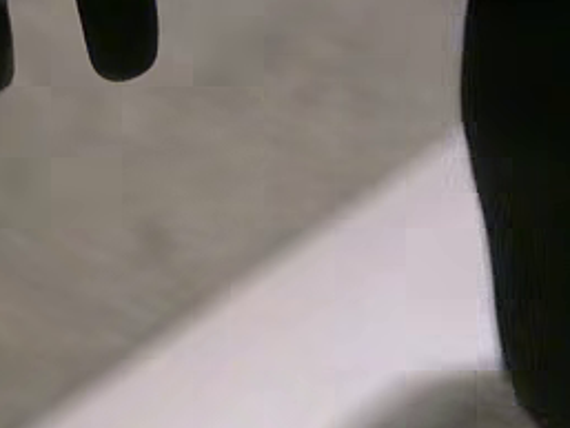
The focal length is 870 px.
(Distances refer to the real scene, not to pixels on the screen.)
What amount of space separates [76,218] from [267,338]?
19.0 centimetres

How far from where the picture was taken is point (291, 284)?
65.6cm

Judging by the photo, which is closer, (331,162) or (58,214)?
(58,214)

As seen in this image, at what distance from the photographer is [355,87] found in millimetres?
836

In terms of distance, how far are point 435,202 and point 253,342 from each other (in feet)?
0.655

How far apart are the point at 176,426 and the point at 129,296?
207 millimetres

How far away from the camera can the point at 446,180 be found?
73.5 cm

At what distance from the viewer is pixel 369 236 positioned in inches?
26.98

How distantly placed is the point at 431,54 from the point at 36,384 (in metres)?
0.505

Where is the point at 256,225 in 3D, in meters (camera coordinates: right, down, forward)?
(-0.025, 0.010, 0.751)

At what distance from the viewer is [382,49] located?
33.92 inches

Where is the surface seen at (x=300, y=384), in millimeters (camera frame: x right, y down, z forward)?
(8, 89, 456)

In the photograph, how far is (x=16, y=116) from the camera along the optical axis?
24.95 inches

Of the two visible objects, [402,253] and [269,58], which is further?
[269,58]

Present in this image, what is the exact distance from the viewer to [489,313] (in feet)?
1.436

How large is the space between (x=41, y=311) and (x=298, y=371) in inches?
9.38

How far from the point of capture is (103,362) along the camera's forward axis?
64.9 centimetres

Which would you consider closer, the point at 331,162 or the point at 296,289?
the point at 296,289

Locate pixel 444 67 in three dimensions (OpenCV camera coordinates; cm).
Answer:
(14.9, -13.7, 90.8)

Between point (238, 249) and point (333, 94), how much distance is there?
0.176 meters

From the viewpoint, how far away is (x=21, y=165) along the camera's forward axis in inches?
24.80
